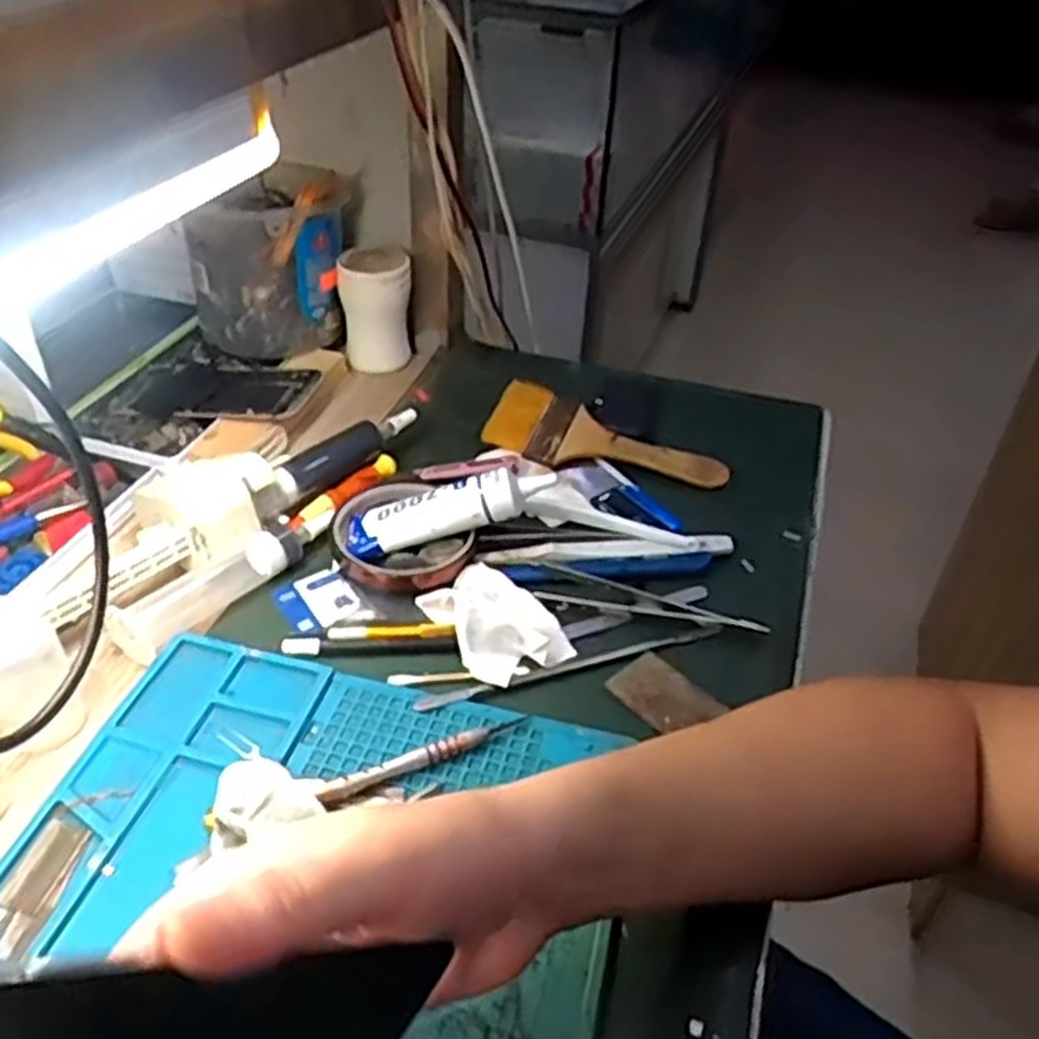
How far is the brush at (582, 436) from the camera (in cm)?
61.4
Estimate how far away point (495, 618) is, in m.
0.478
